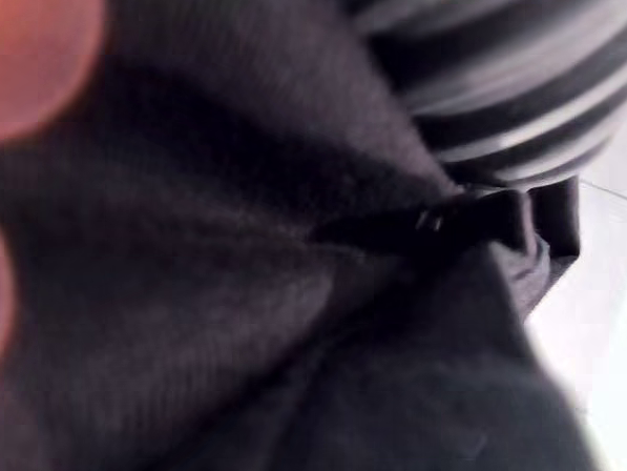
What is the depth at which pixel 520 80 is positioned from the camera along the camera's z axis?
0.053 metres

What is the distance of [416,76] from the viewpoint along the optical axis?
2.05 inches

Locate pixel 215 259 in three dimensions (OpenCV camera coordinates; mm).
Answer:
(-14, 3, 45)

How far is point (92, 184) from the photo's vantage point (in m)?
0.040

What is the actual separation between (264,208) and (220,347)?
2.2cm

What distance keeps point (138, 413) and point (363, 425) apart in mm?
29

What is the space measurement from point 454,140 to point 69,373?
0.071 metres

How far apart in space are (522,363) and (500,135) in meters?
0.042

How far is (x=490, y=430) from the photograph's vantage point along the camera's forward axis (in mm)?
44

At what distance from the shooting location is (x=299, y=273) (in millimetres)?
50

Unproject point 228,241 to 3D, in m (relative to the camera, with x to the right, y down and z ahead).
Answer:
(-0.013, 0.001, 0.047)

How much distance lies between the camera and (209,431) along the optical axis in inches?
1.62

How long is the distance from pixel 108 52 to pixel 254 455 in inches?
2.07

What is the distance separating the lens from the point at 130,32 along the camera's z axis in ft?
0.125

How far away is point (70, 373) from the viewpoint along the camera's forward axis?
0.114ft

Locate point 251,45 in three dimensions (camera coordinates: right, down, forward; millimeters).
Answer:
(-8, -24, 41)

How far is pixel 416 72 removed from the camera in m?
0.052
